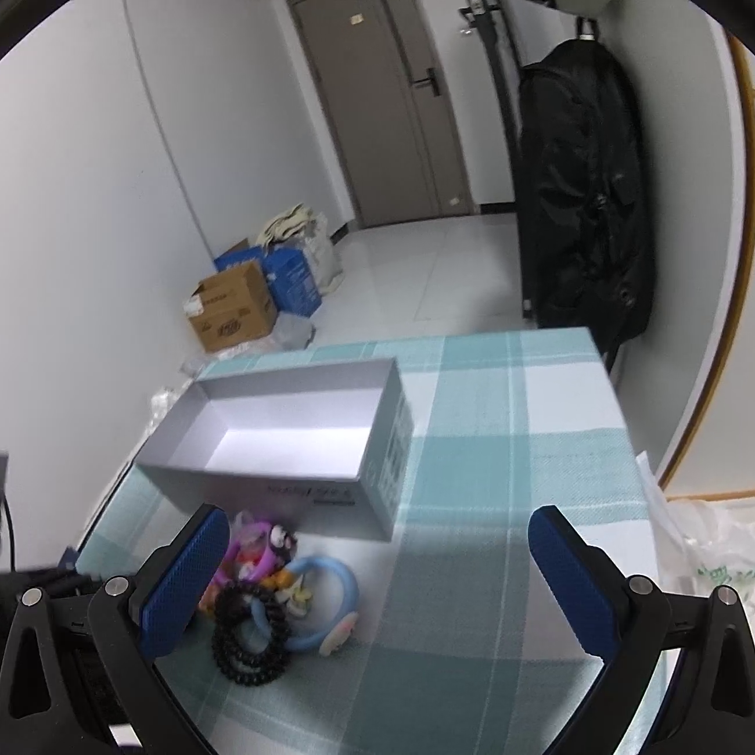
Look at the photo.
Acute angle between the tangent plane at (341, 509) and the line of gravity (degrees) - 0 degrees
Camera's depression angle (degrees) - 35 degrees
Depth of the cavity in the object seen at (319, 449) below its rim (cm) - 6.0 centimetres
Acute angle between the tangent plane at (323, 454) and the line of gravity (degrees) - 89 degrees
